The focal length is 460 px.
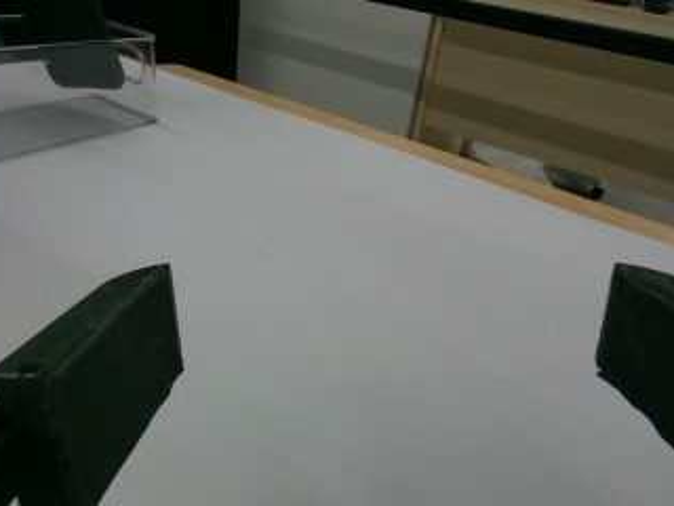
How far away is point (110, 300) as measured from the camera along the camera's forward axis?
3.01 inches

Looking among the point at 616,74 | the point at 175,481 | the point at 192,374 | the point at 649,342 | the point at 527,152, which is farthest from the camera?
the point at 527,152

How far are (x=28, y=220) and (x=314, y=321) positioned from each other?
186mm

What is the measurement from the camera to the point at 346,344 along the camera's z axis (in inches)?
8.56

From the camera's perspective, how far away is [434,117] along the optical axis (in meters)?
1.478

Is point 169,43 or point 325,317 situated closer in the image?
point 325,317

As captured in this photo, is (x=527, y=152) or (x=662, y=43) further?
(x=527, y=152)

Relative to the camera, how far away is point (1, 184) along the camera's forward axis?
305 millimetres

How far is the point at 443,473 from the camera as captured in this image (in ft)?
0.550

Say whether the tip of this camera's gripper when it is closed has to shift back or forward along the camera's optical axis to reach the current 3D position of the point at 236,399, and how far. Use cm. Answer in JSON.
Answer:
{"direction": "forward", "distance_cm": 7.4}

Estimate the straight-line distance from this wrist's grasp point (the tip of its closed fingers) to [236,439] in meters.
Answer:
0.099

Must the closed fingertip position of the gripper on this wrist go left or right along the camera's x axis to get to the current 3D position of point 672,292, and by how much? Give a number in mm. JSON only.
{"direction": "right", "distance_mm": 47}

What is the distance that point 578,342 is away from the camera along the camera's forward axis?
9.27 inches

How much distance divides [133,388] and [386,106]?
60.37 inches

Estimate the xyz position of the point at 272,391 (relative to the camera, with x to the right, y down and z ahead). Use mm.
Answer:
(-27, 57, 191)

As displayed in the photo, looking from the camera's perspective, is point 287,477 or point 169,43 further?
point 169,43

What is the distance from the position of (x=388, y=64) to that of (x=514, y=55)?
38.4cm

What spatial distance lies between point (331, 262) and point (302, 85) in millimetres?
1514

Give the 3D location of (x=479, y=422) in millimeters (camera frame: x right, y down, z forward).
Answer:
(59, 70, 188)

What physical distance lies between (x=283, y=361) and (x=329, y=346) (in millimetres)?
24

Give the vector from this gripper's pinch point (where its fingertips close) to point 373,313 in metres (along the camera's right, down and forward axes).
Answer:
(0.008, 0.025, 0.126)

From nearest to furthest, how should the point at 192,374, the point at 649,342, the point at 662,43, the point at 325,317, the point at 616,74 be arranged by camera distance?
the point at 649,342, the point at 192,374, the point at 325,317, the point at 662,43, the point at 616,74

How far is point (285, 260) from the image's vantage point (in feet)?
0.882

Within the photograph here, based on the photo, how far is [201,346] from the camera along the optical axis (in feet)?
0.680

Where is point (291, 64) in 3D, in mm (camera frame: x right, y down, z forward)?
(-161, -674, 1637)

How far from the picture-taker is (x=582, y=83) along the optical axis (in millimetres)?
1206

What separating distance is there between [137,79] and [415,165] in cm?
25.0
